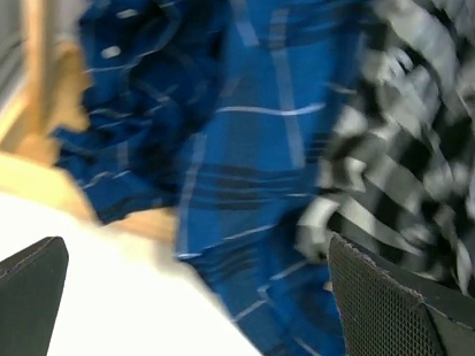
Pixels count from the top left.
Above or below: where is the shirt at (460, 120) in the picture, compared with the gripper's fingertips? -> above
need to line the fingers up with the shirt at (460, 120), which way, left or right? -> right
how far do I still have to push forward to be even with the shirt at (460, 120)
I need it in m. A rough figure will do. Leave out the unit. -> 0.27
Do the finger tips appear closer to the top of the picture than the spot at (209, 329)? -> yes
